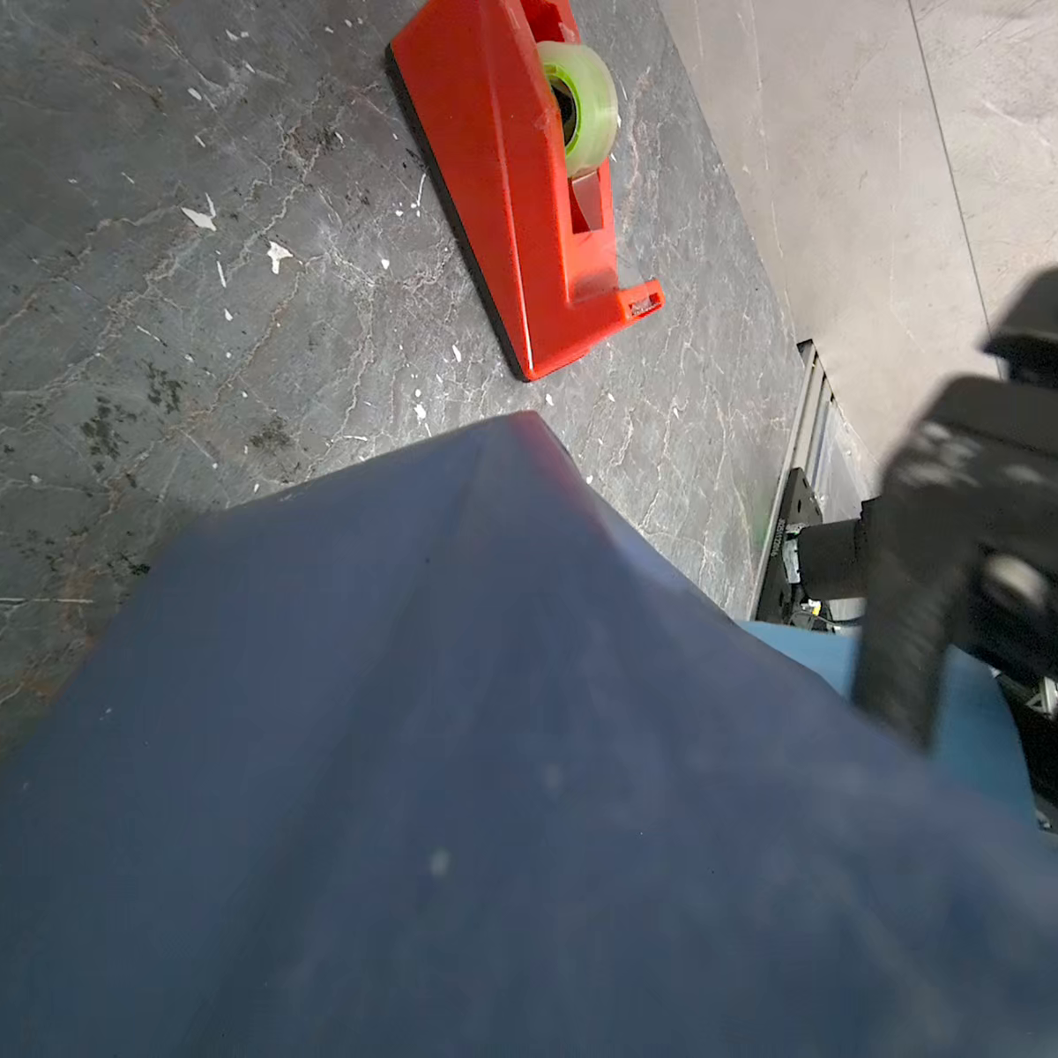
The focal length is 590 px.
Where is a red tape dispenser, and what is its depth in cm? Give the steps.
Position in the image: (528, 184)
Edge pixels: (451, 203), (616, 135)
Size in pixels = sqrt((616 - 451)**2 + (203 - 135)**2) = 178 px
Physical size ~ 7.9 cm
Distance from the camera = focal length * physical size / size in pixels = 590 * 7.9 / 178 = 26.2 cm
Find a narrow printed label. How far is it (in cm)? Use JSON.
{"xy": [793, 562], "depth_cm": 51.6}
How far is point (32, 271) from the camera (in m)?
0.157
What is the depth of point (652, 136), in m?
0.479
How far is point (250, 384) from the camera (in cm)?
19.5
